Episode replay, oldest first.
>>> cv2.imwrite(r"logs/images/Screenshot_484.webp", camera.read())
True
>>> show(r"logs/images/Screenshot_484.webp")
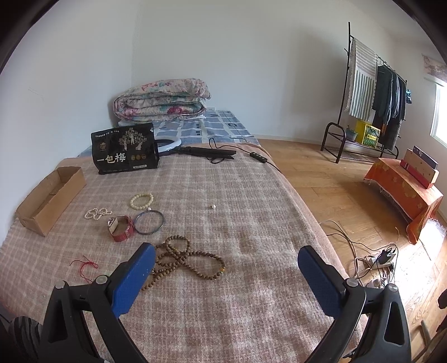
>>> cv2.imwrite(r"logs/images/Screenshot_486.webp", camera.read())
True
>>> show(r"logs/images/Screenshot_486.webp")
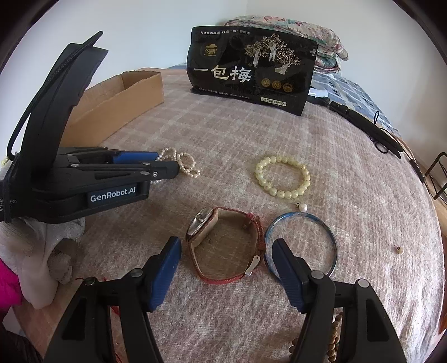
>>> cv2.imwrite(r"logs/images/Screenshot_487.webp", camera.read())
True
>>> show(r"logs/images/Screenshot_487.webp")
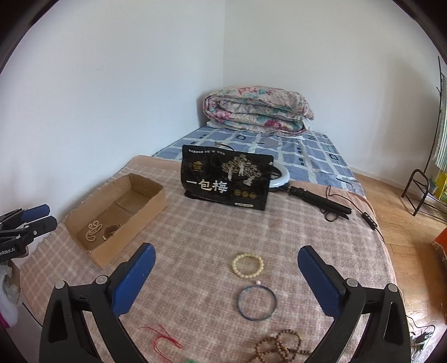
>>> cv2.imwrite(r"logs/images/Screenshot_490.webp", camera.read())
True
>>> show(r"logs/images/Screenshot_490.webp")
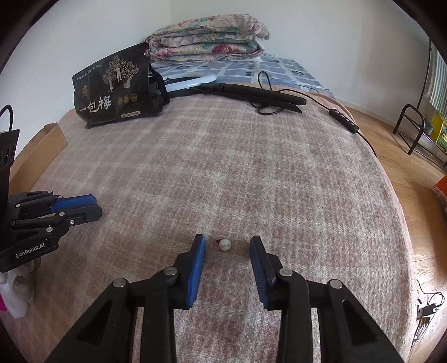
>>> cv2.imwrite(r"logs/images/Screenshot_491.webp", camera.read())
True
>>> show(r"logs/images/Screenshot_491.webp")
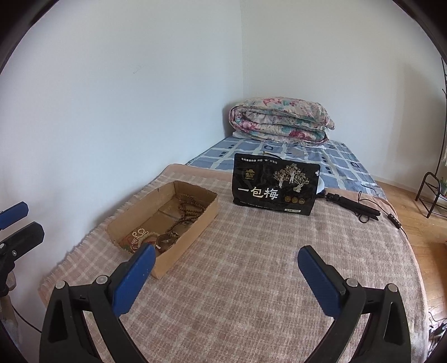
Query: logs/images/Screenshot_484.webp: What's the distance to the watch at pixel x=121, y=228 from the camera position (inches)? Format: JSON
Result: {"answer_in": 12.4}
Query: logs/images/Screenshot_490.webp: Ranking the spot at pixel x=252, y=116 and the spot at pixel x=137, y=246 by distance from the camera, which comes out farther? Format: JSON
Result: {"answer": "spot at pixel x=252, y=116"}
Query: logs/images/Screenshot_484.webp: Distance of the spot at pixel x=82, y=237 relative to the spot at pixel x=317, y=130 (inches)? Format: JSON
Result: {"answer_in": 91.5}
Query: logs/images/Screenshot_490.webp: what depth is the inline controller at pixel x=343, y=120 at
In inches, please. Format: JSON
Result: {"answer_in": 9.6}
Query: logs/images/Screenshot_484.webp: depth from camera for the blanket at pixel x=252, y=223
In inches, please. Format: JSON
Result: {"answer_in": 13.9}
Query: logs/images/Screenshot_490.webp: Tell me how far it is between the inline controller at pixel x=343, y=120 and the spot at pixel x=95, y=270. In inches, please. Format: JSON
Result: {"answer_in": 16.6}
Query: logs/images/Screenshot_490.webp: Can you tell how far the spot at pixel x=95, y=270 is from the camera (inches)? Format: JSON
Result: {"answer_in": 4.4}
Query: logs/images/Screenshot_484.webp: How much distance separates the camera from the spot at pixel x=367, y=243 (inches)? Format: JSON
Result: {"answer_in": 26.6}
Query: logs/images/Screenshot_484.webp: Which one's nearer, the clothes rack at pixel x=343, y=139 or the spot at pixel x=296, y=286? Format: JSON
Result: {"answer": "spot at pixel x=296, y=286"}
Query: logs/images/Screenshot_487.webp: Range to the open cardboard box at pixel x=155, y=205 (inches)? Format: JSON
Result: {"answer_in": 15.6}
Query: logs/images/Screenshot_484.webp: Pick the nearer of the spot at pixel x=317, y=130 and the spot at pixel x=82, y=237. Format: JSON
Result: {"answer": "spot at pixel x=82, y=237"}
